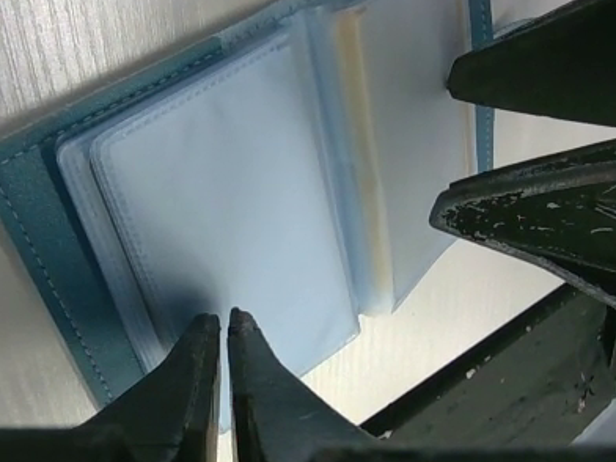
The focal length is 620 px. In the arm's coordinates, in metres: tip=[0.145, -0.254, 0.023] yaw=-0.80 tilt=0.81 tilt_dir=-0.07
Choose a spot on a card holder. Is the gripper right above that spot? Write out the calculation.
Card holder: pixel (253, 172)
Where the gripper would land: (194, 309)
Offset right in the picture ≈ 0.014 m
Offset up in the picture ≈ 0.035 m
Picture right, in the arm's axes = (cos(yaw), sin(yaw)) = (cos(-0.80), sin(-0.80)) = (0.697, -0.717)
Picture up, in the arm's axes = (-sin(yaw), cos(yaw)) = (0.717, 0.697)
Move = offset right * picture right + offset up * picture up = 0.014 * (0.697, -0.717) + 0.035 * (0.717, 0.697) = (0.035, 0.014) m
New position = tip + move = (0.145, -0.254) + (0.035, 0.014) = (0.180, -0.240) m
Distance to move = sqrt(0.035^2 + 0.014^2) = 0.038 m
Lined up (within 0.02 m)? 0.038 >= 0.02, so no
